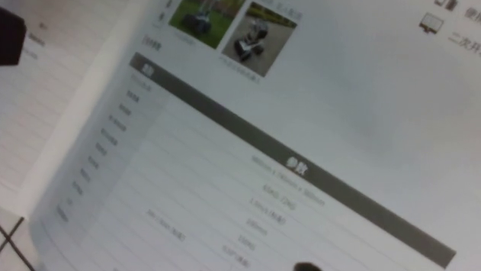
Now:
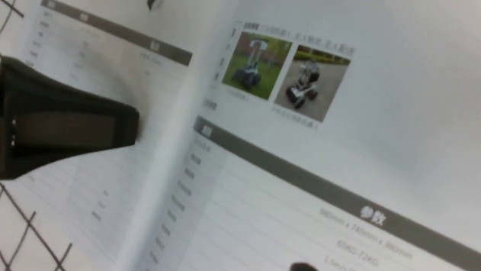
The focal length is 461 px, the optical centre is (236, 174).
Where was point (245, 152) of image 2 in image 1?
[187, 96]
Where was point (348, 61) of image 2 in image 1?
[295, 25]
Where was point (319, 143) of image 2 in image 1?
[259, 96]
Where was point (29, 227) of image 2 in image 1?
out of view
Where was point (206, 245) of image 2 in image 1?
[137, 180]
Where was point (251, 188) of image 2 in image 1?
[189, 131]
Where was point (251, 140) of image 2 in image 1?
[194, 85]
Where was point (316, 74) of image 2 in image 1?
[265, 32]
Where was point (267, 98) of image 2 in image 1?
[215, 47]
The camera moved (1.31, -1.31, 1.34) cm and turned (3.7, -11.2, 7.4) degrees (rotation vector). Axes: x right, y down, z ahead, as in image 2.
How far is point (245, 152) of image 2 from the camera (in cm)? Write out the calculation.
Match in image 1: (187, 96)
Lens distortion: small
Without the rotation = (187, 96) rotated by (-3.7, 11.2, -7.4) degrees = (270, 128)
Shift in x = 270 - 245 = 25 px
Pixels from centre = 270 - 236 = 34 px
Depth = (focal length × move right - pixels from centre × move ahead) / shift = (461 × 1.31 - 34 × 1.34) / 25 = (603.91 - 45.56) / 25 = 558.35 / 25 = 22.3 cm
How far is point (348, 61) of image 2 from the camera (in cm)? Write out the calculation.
Match in image 1: (295, 25)
Lens distortion: small
Without the rotation = (295, 25) rotated by (-3.7, 11.2, -7.4) degrees = (369, 40)
Shift in x = 369 - 348 = 21 px
Pixels from centre = 369 - 236 = 133 px
Depth = (focal length × move right - pixels from centre × move ahead) / shift = (461 × 1.31 - 133 × 1.34) / 21 = (603.91 - 178.22) / 21 = 425.69 / 21 = 20.3 cm
